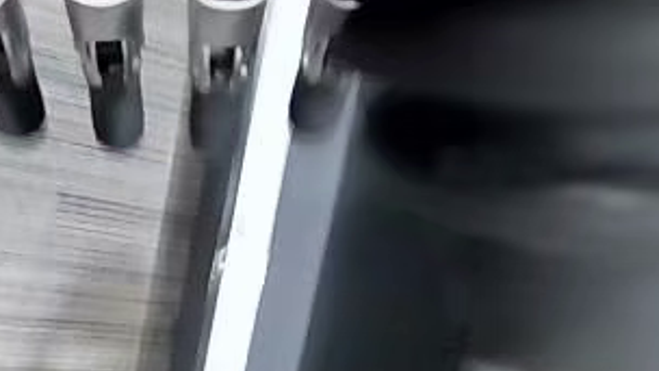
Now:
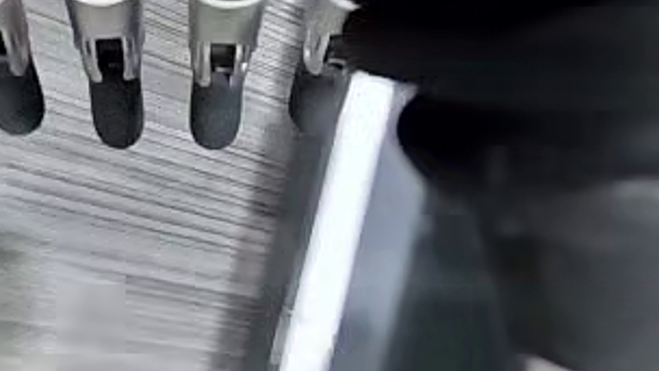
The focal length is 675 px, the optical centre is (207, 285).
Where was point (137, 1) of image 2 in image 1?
on the gripper
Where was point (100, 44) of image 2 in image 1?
on the gripper
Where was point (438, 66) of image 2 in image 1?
on the gripper
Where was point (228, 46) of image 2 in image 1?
on the gripper
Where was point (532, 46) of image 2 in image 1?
on the gripper
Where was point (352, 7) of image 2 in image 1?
on the gripper
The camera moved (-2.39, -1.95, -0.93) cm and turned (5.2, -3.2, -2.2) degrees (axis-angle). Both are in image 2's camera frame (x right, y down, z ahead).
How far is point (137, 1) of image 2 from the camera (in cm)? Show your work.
Match in image 1: it moves with the camera, so can't triangulate
Estimated depth ~ 15.7 cm
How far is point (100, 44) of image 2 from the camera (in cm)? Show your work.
Match in image 1: it moves with the camera, so can't triangulate
Estimated depth ~ 16.7 cm
